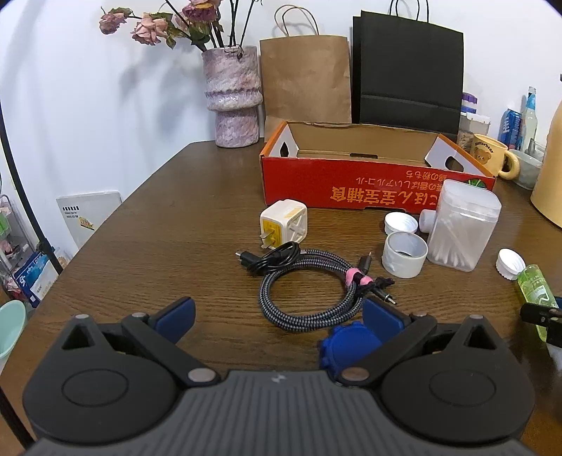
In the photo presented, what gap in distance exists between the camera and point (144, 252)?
0.930ft

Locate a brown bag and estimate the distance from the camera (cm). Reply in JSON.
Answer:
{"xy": [306, 77], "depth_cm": 51.7}

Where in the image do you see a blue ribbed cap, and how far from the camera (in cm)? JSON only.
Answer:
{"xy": [350, 346], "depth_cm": 16.4}

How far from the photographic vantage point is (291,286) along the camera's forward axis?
23.6 cm

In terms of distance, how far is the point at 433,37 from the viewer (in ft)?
1.230

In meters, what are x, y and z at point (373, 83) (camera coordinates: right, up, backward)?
(0.199, 0.322, -0.467)

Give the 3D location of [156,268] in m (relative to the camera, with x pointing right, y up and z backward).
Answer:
(-0.134, -0.037, -0.261)

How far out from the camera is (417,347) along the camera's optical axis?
0.239 ft

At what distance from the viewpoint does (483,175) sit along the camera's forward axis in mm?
293

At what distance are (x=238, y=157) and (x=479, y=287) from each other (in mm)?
482

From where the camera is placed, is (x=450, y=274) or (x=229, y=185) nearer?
(x=450, y=274)

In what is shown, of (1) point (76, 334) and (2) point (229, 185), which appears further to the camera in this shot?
(2) point (229, 185)

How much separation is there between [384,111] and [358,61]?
0.128 metres

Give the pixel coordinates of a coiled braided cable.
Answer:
[309, 291]

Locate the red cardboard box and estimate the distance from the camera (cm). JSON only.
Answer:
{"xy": [369, 189], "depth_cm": 31.5}

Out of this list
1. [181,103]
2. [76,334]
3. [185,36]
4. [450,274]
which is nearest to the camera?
[76,334]

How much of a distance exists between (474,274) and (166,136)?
2.609 feet

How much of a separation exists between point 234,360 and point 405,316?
13.0 cm

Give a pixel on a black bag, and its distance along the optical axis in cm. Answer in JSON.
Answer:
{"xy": [409, 67], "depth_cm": 43.1}

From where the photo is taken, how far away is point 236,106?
0.513 metres

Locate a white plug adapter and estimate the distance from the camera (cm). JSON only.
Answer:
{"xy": [283, 225], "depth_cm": 25.1}

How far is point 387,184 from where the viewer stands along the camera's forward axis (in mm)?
305

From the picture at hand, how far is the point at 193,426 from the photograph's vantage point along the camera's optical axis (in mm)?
40
